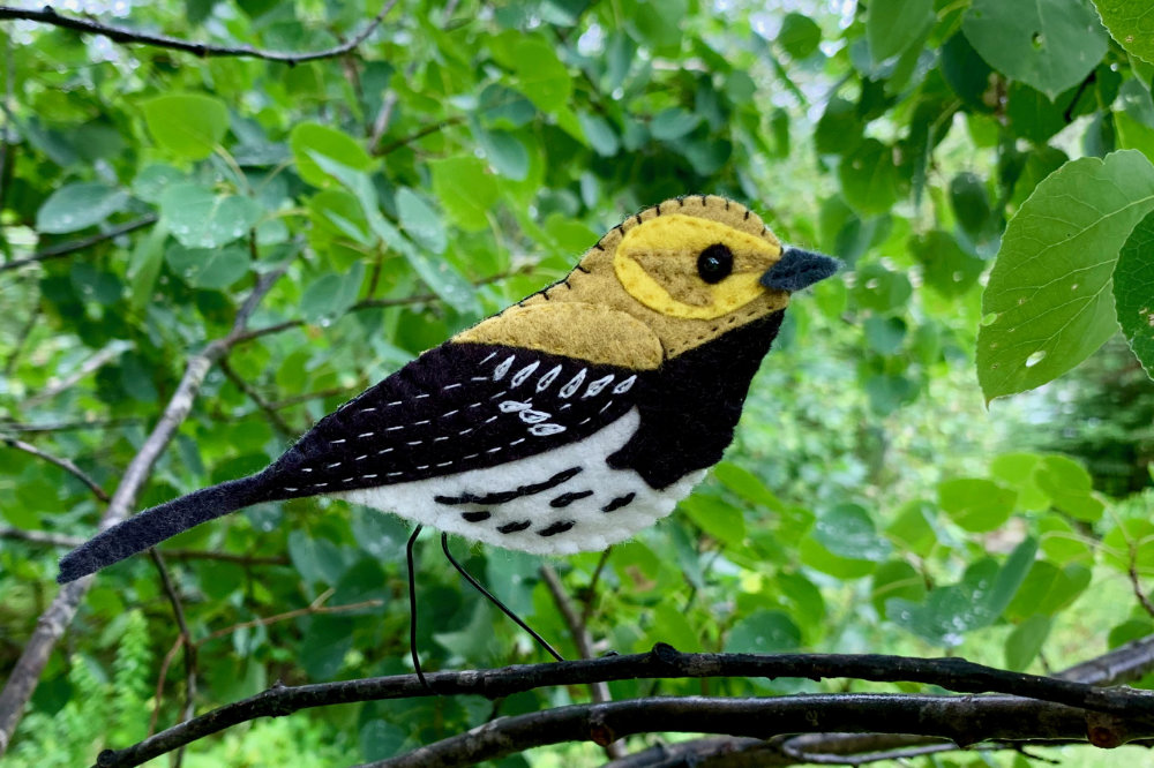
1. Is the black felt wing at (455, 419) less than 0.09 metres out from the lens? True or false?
false
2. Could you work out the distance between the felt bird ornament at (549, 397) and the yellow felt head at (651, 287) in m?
0.025 metres
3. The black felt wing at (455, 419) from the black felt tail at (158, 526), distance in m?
0.046 metres
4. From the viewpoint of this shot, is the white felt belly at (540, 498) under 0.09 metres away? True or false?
false
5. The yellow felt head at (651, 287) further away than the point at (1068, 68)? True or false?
false
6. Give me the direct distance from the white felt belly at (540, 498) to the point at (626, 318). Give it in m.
0.032 metres
